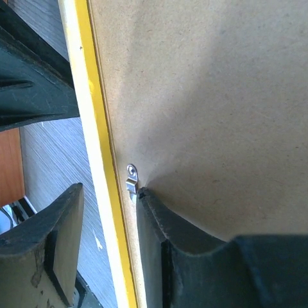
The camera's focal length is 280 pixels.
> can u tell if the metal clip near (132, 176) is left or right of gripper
right
